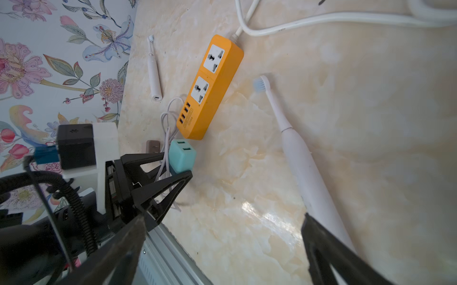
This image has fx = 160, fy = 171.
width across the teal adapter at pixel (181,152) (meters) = 0.042
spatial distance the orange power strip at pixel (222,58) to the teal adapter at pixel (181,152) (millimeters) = 133
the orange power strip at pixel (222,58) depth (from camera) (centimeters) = 22.1
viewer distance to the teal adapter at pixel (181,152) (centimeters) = 21.2
